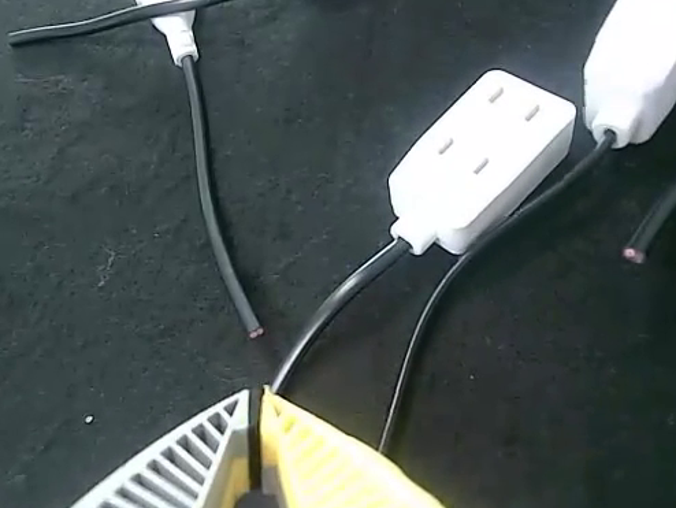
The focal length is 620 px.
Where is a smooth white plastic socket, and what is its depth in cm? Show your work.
Location: (502, 136)
Opposite edges: (404, 239), (546, 92)
Size in the image = √((546 − 404)² + (239 − 92)²) = 204 px
Physical size ≈ 5.3 cm
Distance = focal length × physical size / size in the image = 620 × 5.3 / 204 = 16.1 cm
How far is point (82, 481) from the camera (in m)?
0.181
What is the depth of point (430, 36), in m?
0.212
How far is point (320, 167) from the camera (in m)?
0.202
